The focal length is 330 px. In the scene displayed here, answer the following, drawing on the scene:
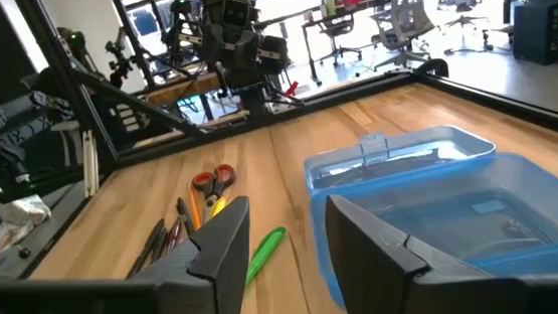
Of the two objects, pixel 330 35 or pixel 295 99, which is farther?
pixel 330 35

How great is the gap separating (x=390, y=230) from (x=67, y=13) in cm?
384.1

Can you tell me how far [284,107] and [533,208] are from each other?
50.8 cm

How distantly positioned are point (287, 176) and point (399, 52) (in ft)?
11.627

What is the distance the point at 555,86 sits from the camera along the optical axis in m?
2.606

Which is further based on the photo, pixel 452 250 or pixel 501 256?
pixel 452 250

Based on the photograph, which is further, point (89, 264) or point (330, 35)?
point (330, 35)

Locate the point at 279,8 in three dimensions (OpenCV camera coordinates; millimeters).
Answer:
(-3, -1596, 3528)

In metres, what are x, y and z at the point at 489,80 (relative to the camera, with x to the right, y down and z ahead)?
(1.908, -0.699, 3.050)

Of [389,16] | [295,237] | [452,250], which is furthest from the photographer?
[389,16]

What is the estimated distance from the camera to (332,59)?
11.908 ft

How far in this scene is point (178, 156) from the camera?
2.338ft

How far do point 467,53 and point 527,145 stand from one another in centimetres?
410.4

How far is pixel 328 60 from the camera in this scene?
3663 millimetres

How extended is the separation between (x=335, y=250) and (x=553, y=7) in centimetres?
391.0

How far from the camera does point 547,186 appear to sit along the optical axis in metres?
0.304

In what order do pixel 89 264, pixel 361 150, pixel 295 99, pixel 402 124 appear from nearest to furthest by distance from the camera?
1. pixel 89 264
2. pixel 361 150
3. pixel 402 124
4. pixel 295 99

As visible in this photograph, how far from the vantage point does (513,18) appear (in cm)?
327.8

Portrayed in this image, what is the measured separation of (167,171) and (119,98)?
0.201 meters

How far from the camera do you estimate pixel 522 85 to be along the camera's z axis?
9.095 ft

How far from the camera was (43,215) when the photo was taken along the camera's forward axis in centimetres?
59.8

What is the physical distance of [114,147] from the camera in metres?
0.718

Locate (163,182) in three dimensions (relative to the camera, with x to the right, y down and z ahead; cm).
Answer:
(-21.5, 4.8, 60.0)
